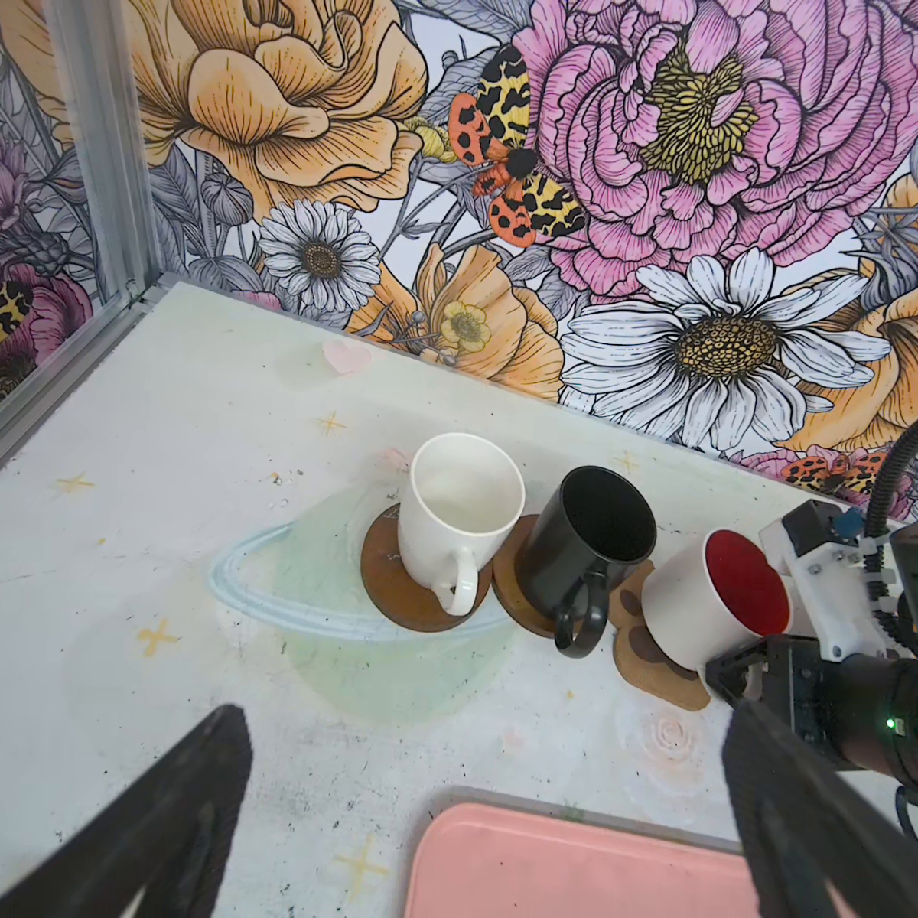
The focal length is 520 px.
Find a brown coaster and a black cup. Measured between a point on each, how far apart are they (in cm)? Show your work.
Brown coaster: at (404, 600), depth ≈ 39.8 cm
Black cup: at (562, 549), depth ≈ 37.9 cm
Gap in the image plane ≈ 12.6 cm
Depth gap = 39.8 − 37.9 = 1.9 cm
Straight-line distance = √(gap in the image plane² + depth gap²) = √(12.6² + 1.9²) = 12.7 cm
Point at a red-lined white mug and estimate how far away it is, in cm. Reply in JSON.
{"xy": [715, 600], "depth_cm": 36.3}
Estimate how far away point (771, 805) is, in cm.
8.2
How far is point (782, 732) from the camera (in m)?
0.08
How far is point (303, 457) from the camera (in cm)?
46.2
